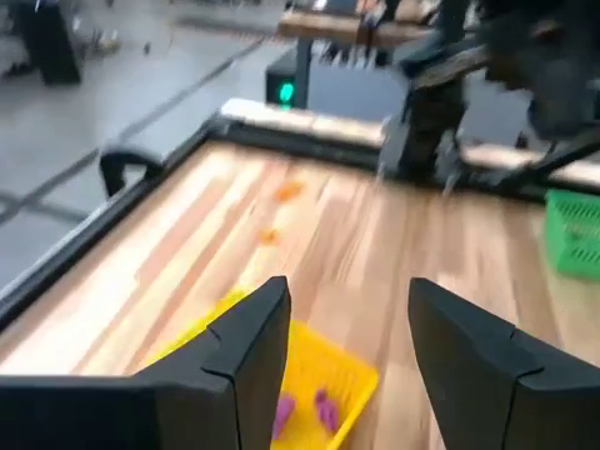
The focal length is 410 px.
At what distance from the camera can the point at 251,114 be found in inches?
31.19

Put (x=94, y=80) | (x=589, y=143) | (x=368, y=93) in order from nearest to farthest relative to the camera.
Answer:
(x=589, y=143)
(x=368, y=93)
(x=94, y=80)

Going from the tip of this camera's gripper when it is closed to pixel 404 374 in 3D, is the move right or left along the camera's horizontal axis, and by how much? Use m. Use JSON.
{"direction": "right", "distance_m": 0.084}

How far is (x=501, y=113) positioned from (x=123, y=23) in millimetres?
4541

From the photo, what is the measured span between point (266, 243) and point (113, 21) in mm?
5120

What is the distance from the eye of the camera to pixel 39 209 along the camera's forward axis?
196.5cm

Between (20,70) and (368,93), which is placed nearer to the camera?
(368,93)

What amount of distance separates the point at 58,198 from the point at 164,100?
128.5cm

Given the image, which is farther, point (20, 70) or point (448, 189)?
point (20, 70)

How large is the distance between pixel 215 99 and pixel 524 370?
3.23 m

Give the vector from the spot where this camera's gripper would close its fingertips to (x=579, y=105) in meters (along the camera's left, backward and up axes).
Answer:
(-0.150, -0.122, 0.090)

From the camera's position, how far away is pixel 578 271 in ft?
1.59

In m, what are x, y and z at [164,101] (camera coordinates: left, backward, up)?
(0.992, -3.014, 0.902)

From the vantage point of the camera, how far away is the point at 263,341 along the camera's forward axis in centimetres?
7.1

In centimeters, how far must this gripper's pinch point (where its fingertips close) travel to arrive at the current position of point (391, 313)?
34.7

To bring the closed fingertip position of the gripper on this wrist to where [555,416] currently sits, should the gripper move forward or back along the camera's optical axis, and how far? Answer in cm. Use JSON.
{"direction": "back", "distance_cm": 5.8}

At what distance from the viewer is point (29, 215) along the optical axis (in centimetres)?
191.9

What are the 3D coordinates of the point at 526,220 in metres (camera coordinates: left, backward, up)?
(-0.334, -0.579, 0.006)

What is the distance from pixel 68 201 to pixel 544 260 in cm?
209.8

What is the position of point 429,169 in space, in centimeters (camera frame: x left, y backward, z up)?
(-20.8, -64.2, 8.9)

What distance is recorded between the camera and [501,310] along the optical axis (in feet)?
1.46

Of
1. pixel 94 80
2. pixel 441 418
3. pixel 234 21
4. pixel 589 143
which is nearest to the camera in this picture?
pixel 441 418

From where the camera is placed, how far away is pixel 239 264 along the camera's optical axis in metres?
0.49

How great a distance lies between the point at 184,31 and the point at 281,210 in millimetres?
4557

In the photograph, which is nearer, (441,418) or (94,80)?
(441,418)

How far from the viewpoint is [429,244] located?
0.53m

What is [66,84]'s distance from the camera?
10.474 ft
